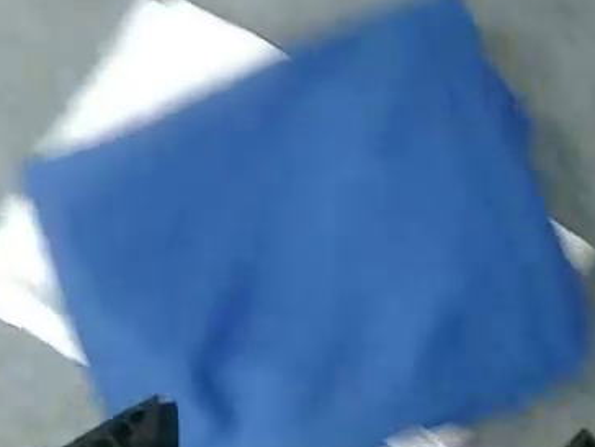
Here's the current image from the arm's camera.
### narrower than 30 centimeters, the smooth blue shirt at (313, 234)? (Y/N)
Y

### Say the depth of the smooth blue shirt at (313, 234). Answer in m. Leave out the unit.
0.254

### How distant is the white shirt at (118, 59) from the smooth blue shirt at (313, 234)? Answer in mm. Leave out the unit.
106

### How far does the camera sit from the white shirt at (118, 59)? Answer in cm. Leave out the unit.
28.9

